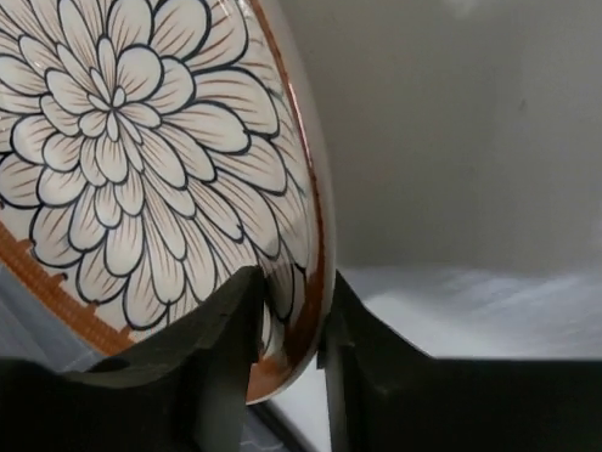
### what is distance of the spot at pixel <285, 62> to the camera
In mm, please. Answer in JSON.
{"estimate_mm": 99}

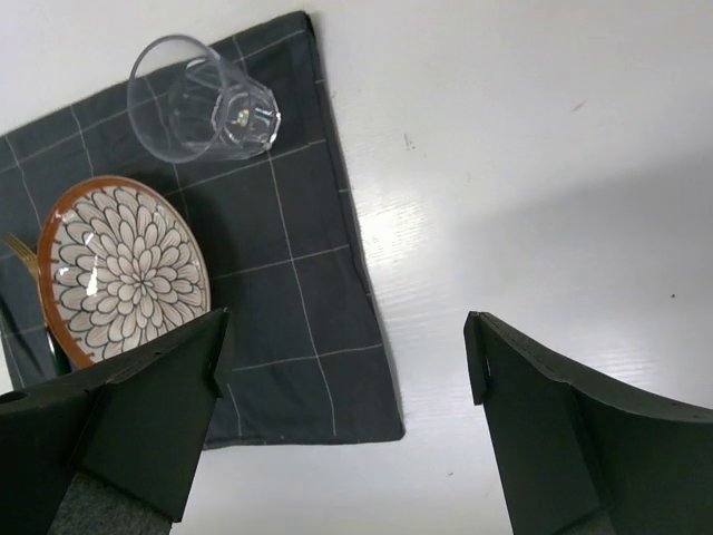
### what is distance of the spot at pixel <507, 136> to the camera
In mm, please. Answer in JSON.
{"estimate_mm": 317}

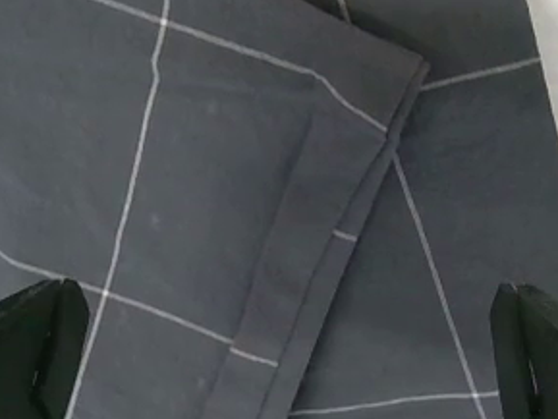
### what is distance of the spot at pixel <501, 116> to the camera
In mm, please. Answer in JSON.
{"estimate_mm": 201}

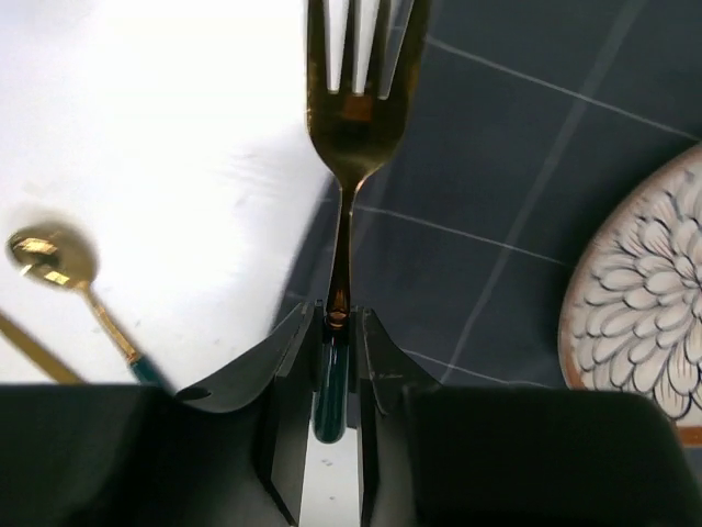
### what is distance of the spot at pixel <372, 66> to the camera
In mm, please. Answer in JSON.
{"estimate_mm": 149}

